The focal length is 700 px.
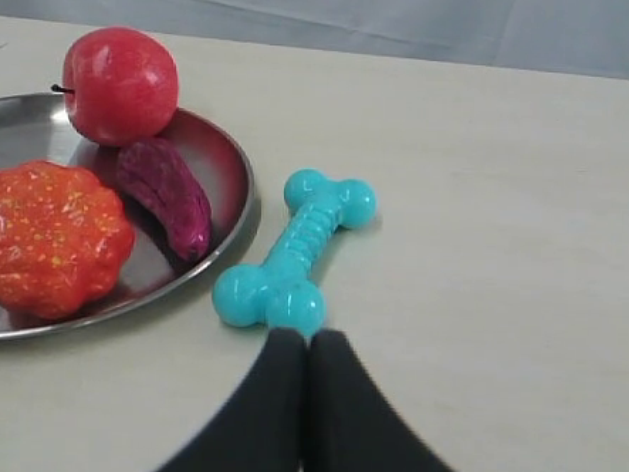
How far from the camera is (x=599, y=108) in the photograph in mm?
597

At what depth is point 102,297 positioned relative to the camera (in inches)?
14.68

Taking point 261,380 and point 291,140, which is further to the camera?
point 291,140

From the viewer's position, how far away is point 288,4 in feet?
3.325

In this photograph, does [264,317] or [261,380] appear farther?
[264,317]

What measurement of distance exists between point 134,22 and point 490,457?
90.5cm

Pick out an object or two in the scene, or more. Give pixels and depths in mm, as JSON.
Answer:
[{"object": "turquoise bone", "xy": [296, 246], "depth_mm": 384}, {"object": "orange knobbly fruit", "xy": [47, 238], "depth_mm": 332}, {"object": "red apple", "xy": [119, 83], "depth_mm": 453}]

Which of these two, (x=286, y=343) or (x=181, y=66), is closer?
(x=286, y=343)

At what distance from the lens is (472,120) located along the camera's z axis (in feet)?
1.862

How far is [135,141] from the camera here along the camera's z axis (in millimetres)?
453

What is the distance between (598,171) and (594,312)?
157 millimetres

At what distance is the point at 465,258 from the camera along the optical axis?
42.7 centimetres

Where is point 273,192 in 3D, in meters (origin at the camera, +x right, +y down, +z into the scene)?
(-0.028, -0.029, 0.467)

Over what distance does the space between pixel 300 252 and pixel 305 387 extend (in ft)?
0.932

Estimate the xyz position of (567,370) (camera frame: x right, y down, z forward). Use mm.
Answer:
(126, 67, 361)

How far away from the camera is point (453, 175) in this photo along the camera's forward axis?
0.500m

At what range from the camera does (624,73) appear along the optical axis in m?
0.997

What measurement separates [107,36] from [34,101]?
9.0 cm
